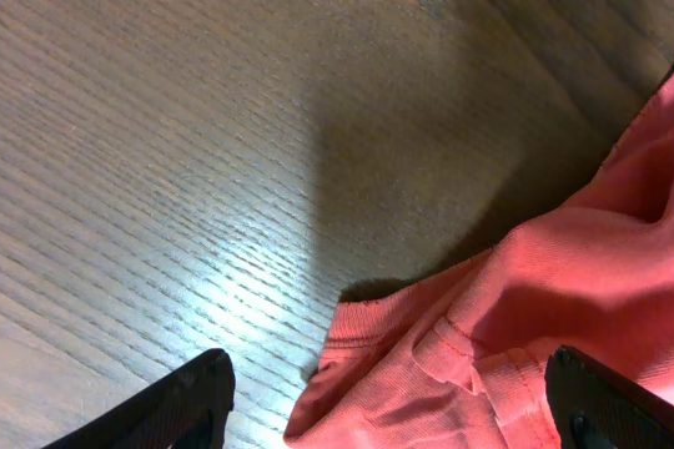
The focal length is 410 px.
The T-shirt at <639, 276> on the left side of the tool?

no

What is the remaining forward travel for the fingers to reach the T-shirt at <639, 276>? Answer in inches.

approximately 1.4 inches

